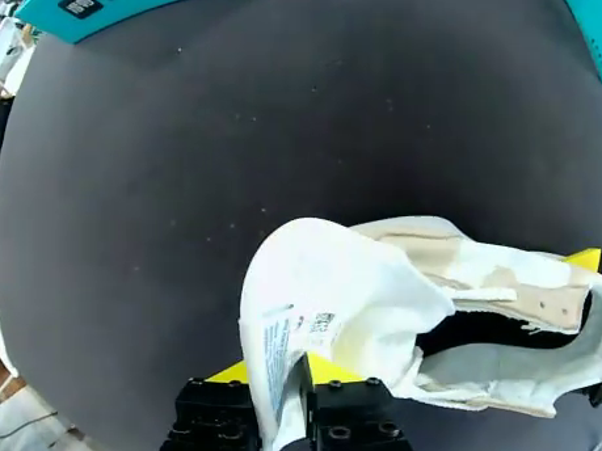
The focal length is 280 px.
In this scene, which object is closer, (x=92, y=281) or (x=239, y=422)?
(x=239, y=422)

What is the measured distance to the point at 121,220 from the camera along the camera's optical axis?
0.231 m

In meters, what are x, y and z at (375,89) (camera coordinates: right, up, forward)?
(0.060, 0.109, 0.197)

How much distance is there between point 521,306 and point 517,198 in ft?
0.288

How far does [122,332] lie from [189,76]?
0.876 feet

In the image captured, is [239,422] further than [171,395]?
No

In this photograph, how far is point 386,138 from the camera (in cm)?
19.6

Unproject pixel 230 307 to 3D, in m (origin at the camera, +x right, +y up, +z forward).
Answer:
(-0.057, -0.066, 0.213)

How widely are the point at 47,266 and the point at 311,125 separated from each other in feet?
1.225

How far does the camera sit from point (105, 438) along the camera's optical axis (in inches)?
9.65

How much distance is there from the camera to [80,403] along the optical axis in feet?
0.822

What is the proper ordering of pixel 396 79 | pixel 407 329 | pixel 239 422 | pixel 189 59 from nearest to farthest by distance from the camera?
pixel 239 422
pixel 407 329
pixel 396 79
pixel 189 59

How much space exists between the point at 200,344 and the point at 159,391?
9.1 cm

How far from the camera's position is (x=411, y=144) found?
0.636 ft

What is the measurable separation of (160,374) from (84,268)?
14.7cm

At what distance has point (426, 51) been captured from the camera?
0.624ft

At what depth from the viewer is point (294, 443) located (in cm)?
20.5

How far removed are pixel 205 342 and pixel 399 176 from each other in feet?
0.689

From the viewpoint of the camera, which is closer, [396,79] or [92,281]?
[396,79]

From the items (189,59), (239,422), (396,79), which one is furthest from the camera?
(189,59)

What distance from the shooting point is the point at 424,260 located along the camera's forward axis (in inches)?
6.56

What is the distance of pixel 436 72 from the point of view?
19.0 centimetres

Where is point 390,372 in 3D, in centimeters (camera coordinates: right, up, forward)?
(5.8, -9.2, 15.2)
